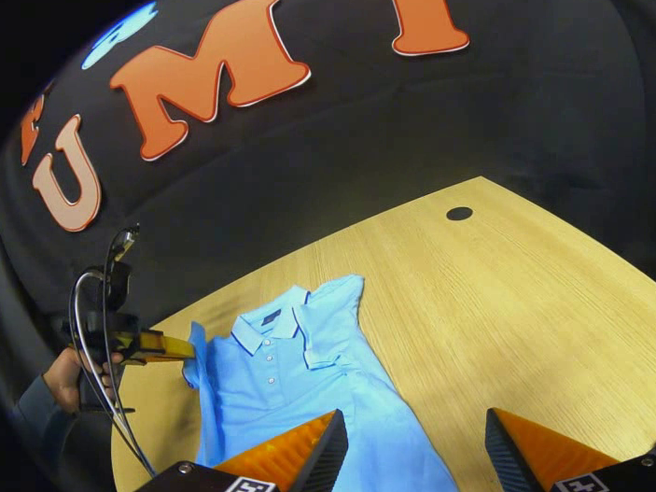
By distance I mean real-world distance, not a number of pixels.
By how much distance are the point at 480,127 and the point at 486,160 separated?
0.317ft

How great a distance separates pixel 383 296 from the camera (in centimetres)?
43.8

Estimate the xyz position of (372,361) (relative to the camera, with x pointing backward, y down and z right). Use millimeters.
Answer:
(-327, 154, 48)

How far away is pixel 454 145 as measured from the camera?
22.31 inches

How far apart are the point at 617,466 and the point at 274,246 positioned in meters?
0.69

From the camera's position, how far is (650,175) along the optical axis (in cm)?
36.7

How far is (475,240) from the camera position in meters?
0.46

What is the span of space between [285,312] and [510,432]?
1.467 feet

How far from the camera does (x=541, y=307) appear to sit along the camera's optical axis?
0.28 meters

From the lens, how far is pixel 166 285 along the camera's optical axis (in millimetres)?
686

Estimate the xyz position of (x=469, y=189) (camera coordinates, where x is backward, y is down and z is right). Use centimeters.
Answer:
(-63.6, -16.2, 32.1)

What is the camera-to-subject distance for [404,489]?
0.18 metres

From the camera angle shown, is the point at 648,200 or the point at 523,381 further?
the point at 648,200

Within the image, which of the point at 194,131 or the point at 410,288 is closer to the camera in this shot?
the point at 410,288

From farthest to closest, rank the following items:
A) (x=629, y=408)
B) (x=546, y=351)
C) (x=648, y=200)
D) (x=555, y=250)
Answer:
(x=648, y=200)
(x=555, y=250)
(x=546, y=351)
(x=629, y=408)

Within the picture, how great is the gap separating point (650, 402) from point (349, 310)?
40.7 centimetres

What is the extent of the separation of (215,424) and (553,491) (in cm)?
43.1

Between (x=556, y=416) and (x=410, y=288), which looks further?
(x=410, y=288)

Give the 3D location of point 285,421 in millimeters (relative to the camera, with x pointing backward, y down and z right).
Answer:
(-307, 234, -68)

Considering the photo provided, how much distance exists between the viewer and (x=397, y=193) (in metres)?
0.64

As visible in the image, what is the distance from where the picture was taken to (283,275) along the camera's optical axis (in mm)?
637

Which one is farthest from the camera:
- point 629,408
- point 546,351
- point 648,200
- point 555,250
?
point 648,200

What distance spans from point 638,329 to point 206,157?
2.390ft
